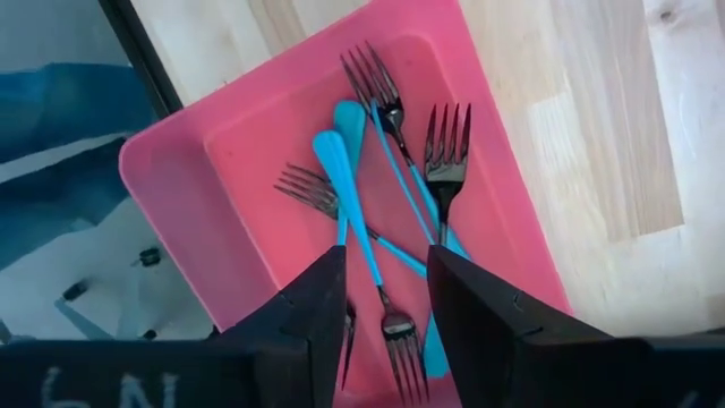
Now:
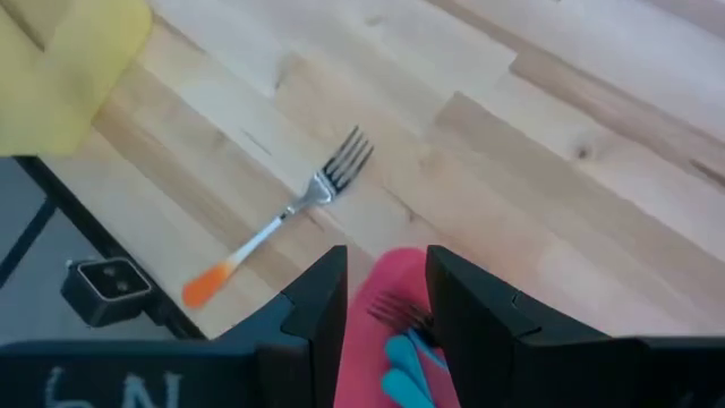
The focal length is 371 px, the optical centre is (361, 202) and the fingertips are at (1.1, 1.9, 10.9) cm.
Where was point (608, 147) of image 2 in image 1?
[694, 22]
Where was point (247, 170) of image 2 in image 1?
out of view
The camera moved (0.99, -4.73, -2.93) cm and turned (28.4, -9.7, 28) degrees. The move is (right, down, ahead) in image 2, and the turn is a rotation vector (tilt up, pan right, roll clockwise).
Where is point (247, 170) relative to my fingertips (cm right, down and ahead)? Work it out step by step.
Same point in image 1: out of view, so can't triangulate
Estimated depth: about 30.7 cm
Right of the camera = (x - centre x) * depth / focal length = (247 - 361) * 30.7 / 371 = -9.4 cm
Down from the camera = (y - centre y) * depth / focal length = (170 - 202) * 30.7 / 371 = -2.6 cm
From the fingertips = (right, down, depth) - fingertips = (-9.4, -2.6, 30.7) - (1.1, 1.9, 10.9) = (-10.5, -4.5, 19.8) cm
Would closing now pinch that exact spot? no
